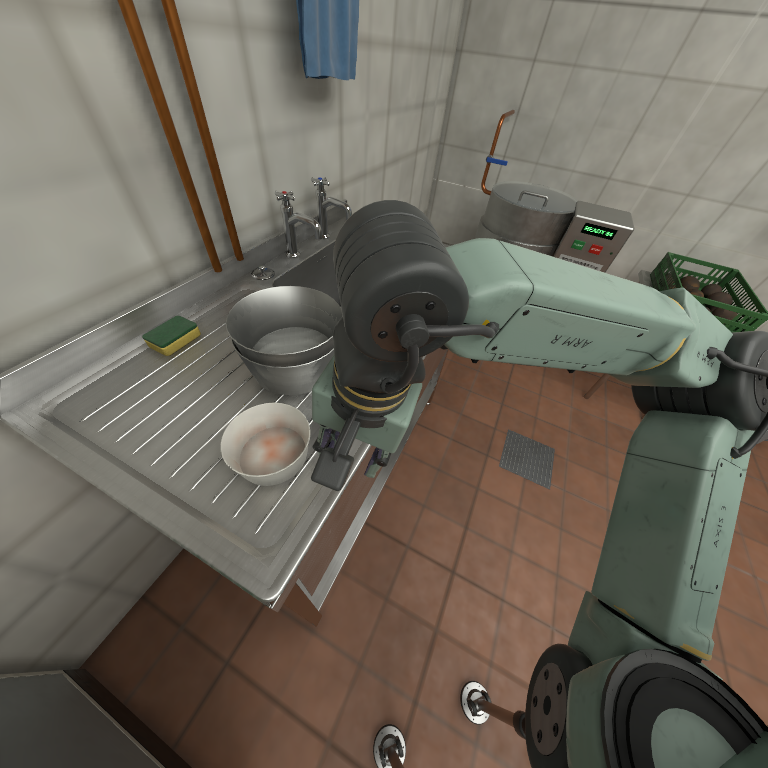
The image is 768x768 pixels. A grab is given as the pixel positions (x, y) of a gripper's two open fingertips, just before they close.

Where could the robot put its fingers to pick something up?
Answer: [[272, 468], [294, 487]]

